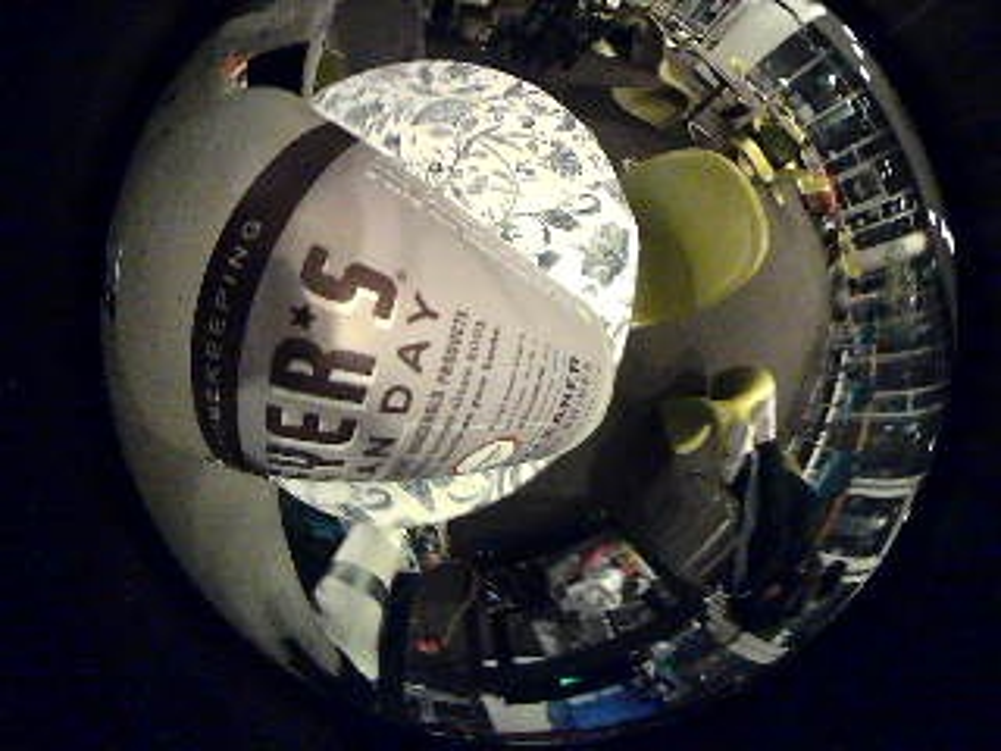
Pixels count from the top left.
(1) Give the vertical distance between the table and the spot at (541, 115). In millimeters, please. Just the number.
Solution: 0
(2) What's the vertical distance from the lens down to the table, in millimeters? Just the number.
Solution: 317
